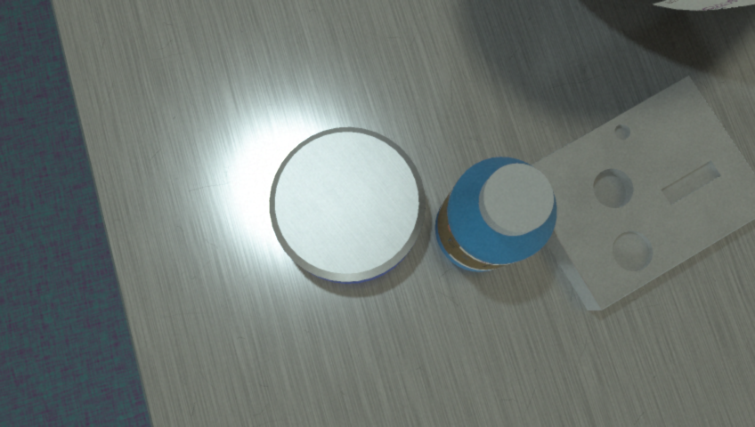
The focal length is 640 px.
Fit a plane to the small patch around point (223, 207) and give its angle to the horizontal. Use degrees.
0
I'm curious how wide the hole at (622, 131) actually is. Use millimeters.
9
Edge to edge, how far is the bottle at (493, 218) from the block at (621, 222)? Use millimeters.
4
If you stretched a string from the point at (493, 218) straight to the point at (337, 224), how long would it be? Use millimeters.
99
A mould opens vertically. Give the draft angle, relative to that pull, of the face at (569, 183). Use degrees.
90
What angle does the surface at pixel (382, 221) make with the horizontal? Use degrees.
0
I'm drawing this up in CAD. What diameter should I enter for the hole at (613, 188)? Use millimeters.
22
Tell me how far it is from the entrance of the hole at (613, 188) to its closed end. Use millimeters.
11
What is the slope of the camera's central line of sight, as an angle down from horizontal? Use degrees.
81
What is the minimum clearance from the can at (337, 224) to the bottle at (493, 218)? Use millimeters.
9
